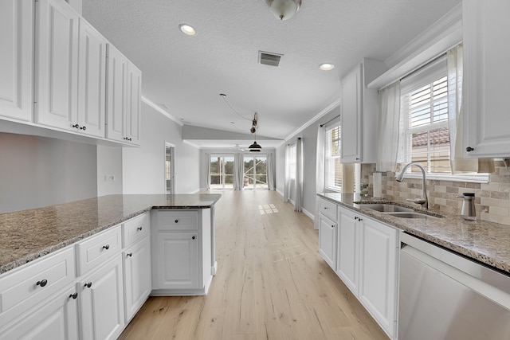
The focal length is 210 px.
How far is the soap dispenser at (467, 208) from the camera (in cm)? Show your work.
Opposite edges: (466, 192), (468, 220)
True size ≈ 18.4 cm
Size in pixels = √((468 - 466)² + (220 - 192)²) = 28 px
Distance = focal length × true size / size in pixels = 210 × 18.4 / 28 = 138.0 cm
